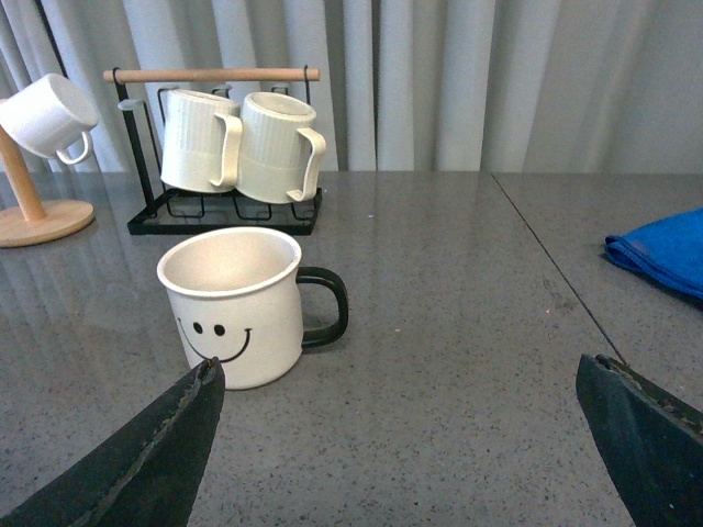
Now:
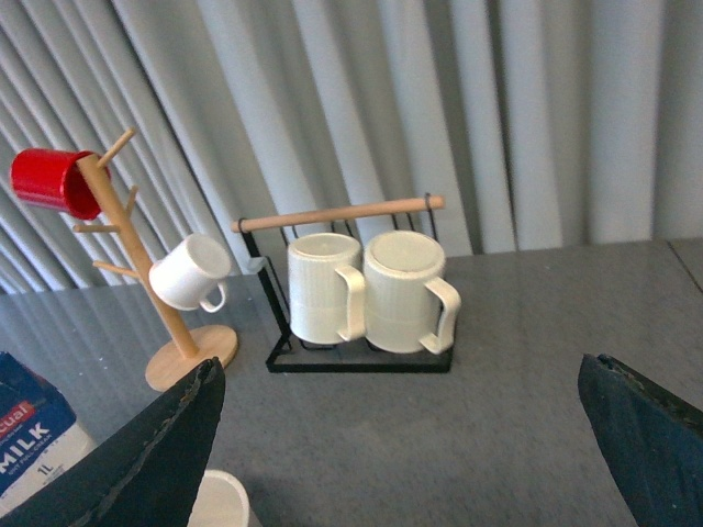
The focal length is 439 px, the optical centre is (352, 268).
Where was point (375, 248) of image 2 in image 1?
[253, 95]
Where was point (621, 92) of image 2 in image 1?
[467, 35]
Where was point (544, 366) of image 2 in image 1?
[389, 232]
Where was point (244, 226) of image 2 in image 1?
[119, 76]
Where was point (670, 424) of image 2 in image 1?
on the gripper
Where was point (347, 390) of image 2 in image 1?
hidden
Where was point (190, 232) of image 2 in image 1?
hidden
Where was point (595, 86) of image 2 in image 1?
[449, 28]
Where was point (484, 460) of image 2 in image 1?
hidden
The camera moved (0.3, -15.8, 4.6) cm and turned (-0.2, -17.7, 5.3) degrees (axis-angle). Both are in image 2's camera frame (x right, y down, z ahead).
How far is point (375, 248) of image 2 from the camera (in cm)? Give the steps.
Same point in image 1: (253, 95)
Lens distortion: small
With the camera's turn undone = (253, 95) rotated by (0.2, 17.7, -5.3) degrees = (375, 101)
Parallax in y = 101 - 248 = -147 px
Pixels from centre = 101 - 268 = -167 px
Depth = (focal length * move down - pixels from centre * move ahead) / parallax = (439 * (-15.8) - (-167) * 4.6) / (-147) = (-6936.2 - (-768.2)) / (-147) = -6168 / (-147) = 42.0 cm
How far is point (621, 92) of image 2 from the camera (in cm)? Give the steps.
Same point in image 1: (467, 35)
Lens distortion: small
With the camera's turn undone = (467, 35) rotated by (0.2, 17.7, -5.3) degrees = (603, -17)
Parallax in y = -17 - 92 = -109 px
Pixels from centre = -17 - 268 = -285 px
Depth = (focal length * move down - pixels from centre * move ahead) / parallax = (439 * (-15.8) - (-285) * 4.6) / (-109) = (-6936.2 - (-1311)) / (-109) = -5625.2 / (-109) = 51.6 cm
